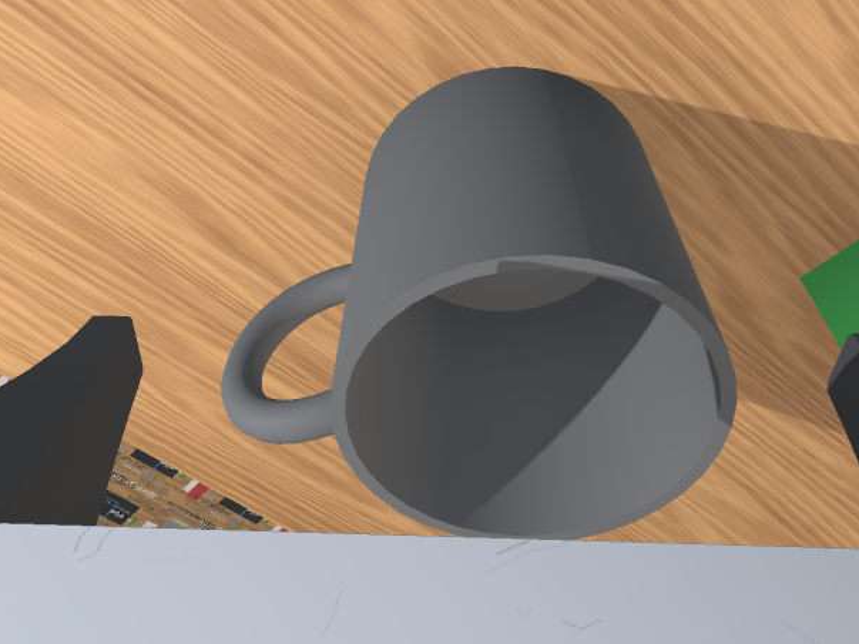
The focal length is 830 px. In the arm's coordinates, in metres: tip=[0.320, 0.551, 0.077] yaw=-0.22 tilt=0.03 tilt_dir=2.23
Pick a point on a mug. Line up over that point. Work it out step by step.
Mug: at (509, 352)
Spot straight below the gripper: (466, 41)
Error right in the image ≈ 0.016 m
Error up in the image ≈ -0.081 m
Image right, in the arm's axes = (cos(yaw), sin(yaw)) = (cos(-0.22), sin(-0.22)) = (0.976, -0.218)
Image up, in the arm's axes = (-sin(yaw), cos(yaw)) = (0.218, 0.976)
Move = error right × image right + error up × image up = 0.016 × (0.976, -0.218) + (-0.081) × (0.218, 0.976) = (-0.002, -0.083) m
Goal = tip + move = (0.320, 0.551) + (-0.002, -0.083) = (0.318, 0.468) m
Distance to move = √((-0.002)² + (-0.083)²) = 0.083 m
Already lined up (within 0.02 m)? 0.083 ≥ 0.02, so no
